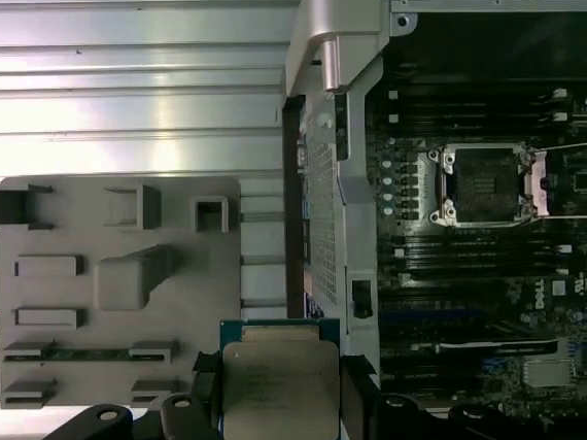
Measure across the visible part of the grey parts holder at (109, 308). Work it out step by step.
Real size ≈ 21.6 cm
Edge pixels: (0, 292), (239, 290)
Size in pixels = √((239 - 0)² + (292 - 290)²) = 239 px
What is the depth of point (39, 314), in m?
0.357
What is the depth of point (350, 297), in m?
0.211
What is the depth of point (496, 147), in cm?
36.4
